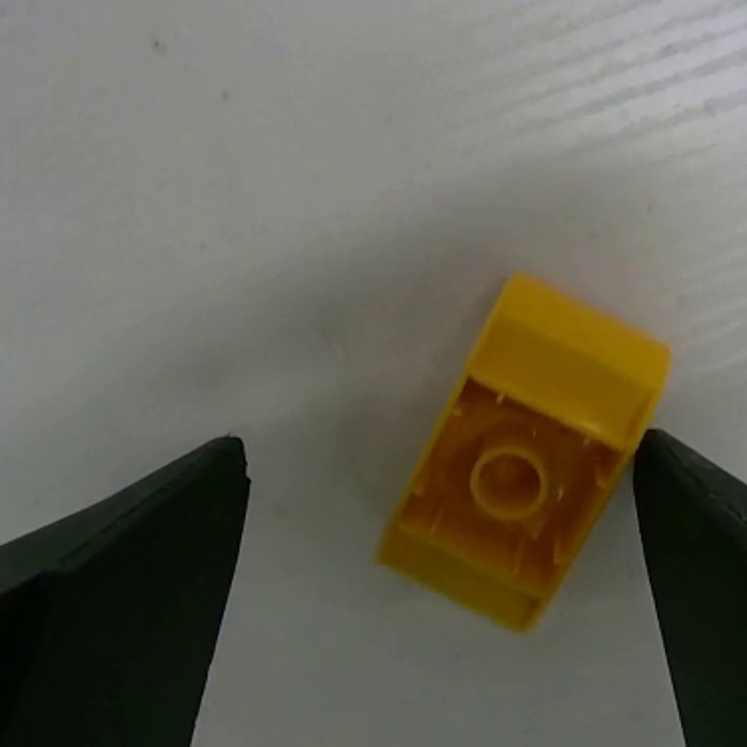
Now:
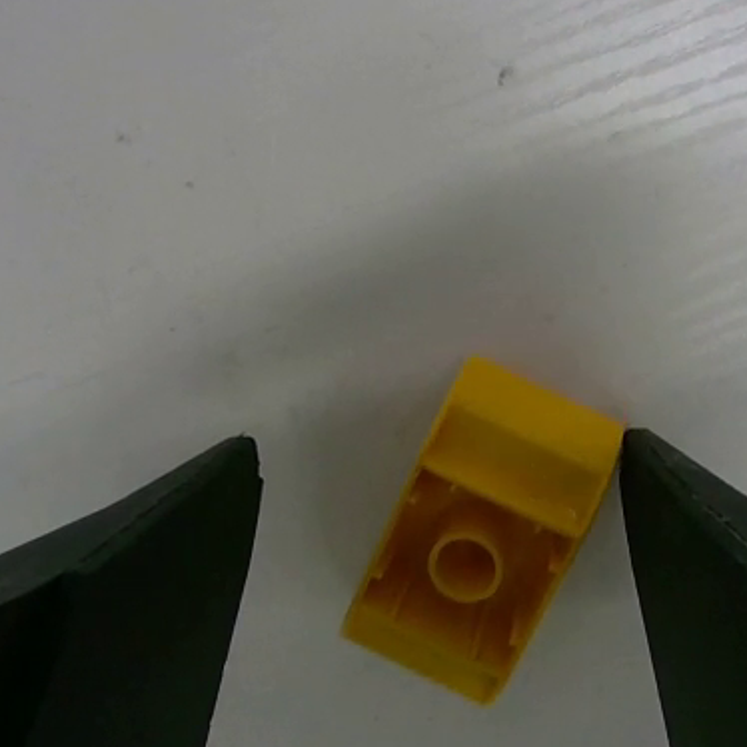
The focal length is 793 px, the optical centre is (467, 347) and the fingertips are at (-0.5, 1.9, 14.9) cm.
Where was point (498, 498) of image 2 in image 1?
[546, 409]
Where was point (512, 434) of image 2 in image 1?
[560, 346]
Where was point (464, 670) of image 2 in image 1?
[503, 591]
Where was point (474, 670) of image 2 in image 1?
[514, 590]
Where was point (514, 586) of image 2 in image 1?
[558, 502]
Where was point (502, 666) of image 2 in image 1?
[544, 585]
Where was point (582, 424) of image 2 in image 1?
[628, 343]
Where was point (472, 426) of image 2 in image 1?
[520, 336]
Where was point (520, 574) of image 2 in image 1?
[565, 490]
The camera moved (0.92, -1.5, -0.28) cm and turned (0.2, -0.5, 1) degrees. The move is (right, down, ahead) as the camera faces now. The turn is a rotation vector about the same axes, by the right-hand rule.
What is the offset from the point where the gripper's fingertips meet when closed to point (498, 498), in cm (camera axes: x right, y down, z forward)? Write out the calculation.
Match in image 1: (546, 409)
Lens distortion: small
Corrected for the turn = (546, 409) rotated by (-0.2, 0.5, -1) degrees = (554, 410)
Disparity in y = 410 - 498 = -88 px
Pixels from centre = 410 - 347 = 63 px
Depth = (focal length × move down - pixels from centre × move ahead) / disparity = (793 × (-1.5) - 63 × (-0.28)) / (-88) = (-1189.5 - (-17.64)) / (-88) = -1171.86 / (-88) = 13.3 cm
Right of the camera = (x - centre x) × depth / focal length = (498 - 467) × 13.3 / 793 = 0.5 cm
Down from the camera = (y - centre y) × depth / focal length = (498 - 347) × 13.3 / 793 = 2.5 cm
From the fingertips = (right, down, depth) - fingertips = (0.5, 2.5, 13.3) - (-0.5, 1.9, 14.9) = (1.0, 0.6, -1.6) cm
If I closed now, would that point be between the fingertips? yes
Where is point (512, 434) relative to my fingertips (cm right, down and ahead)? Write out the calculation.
Match in image 1: (560, 346)
Lens distortion: small
Corrected for the turn = (560, 346) rotated by (-0.2, 0.5, -1) degrees = (567, 347)
Disparity in y = 347 - 434 = -87 px
Pixels from centre = 347 - 347 = 0 px
Depth = (focal length × move down - pixels from centre × move ahead) / disparity = (793 × (-1.5) - 0 × (-0.28)) / (-87) = (-1189.5 - 0) / (-87) = -1189.5 / (-87) = 13.7 cm
Right of the camera = (x - centre x) × depth / focal length = (512 - 467) × 13.7 / 793 = 0.8 cm
Down from the camera = (y - centre y) × depth / focal length = (434 - 347) × 13.7 / 793 = 1.5 cm
From the fingertips = (right, down, depth) - fingertips = (0.8, 1.5, 13.7) - (-0.5, 1.9, 14.9) = (1.3, -0.4, -1.2) cm
If I closed now, would that point be between the fingertips? maybe
